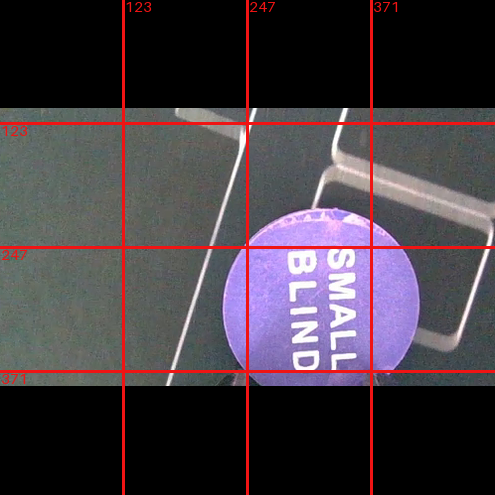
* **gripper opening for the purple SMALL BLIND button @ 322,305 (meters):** 0.05
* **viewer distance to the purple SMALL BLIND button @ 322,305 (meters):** 0.09
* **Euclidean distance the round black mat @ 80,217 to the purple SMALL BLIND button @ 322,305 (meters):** 0.06
